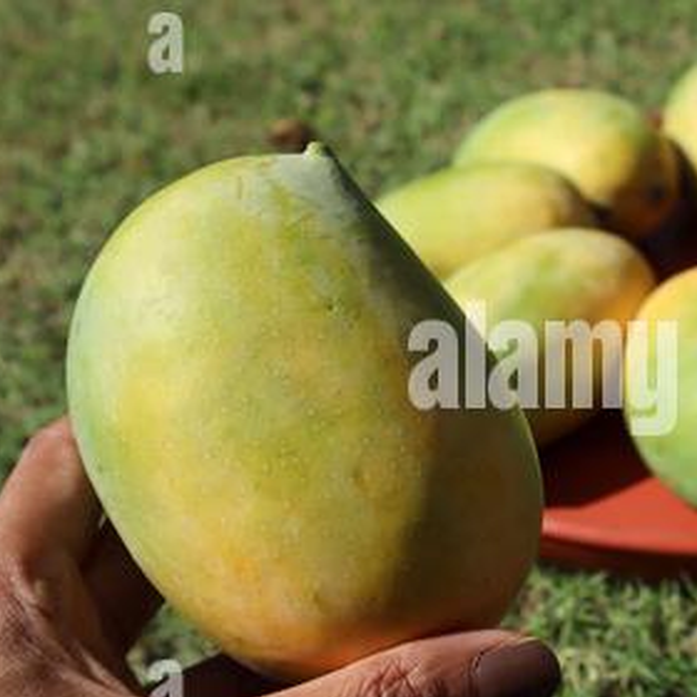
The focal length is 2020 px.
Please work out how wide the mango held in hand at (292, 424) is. 7.7 cm
